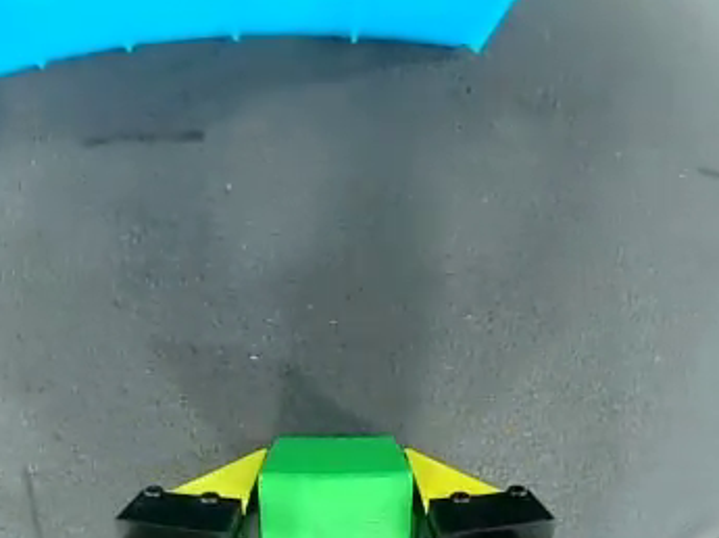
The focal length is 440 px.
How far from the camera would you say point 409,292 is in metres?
0.108

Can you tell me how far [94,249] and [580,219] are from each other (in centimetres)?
13.4

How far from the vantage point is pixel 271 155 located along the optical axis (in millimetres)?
109

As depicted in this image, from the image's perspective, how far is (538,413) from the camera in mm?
108

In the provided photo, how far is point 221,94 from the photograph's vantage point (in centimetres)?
10.9

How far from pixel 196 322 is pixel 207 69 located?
0.228 ft

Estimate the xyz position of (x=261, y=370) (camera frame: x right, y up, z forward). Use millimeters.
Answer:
(-24, -24, 103)

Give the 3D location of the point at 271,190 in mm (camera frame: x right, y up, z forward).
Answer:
(-22, 20, 108)

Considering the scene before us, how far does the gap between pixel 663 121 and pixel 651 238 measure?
4.6 cm

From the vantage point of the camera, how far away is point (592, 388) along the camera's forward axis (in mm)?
110

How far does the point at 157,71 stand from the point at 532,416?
14.2cm

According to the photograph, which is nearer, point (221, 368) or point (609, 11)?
point (221, 368)

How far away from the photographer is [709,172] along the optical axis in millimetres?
123

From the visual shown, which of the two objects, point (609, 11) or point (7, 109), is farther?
point (609, 11)

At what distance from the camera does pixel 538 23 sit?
0.121 metres

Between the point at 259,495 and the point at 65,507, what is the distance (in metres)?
0.072

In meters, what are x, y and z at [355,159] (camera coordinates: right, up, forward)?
(-0.001, 0.028, 0.111)

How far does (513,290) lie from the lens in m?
0.111

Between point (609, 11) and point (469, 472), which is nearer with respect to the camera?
point (469, 472)

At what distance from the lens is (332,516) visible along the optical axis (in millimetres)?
76
